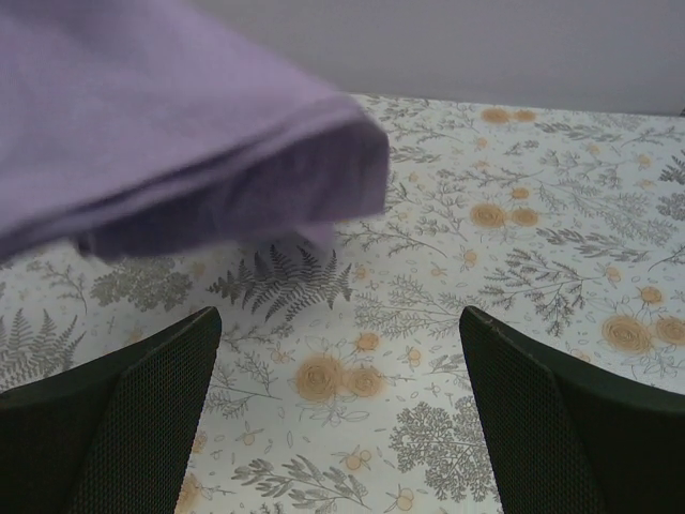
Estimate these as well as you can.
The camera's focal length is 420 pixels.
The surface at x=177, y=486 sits 11.2 centimetres from the camera.
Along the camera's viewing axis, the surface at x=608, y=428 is 6.6 centimetres out.
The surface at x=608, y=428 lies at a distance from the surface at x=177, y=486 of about 10.4 centimetres.
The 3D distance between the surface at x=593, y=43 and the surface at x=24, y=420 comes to 68.9 centimetres.
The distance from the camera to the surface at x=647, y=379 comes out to 34.7 centimetres.
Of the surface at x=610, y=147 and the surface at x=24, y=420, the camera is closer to the surface at x=24, y=420.
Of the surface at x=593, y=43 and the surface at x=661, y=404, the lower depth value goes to the surface at x=661, y=404.
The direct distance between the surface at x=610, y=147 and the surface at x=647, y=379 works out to 32.0 centimetres.
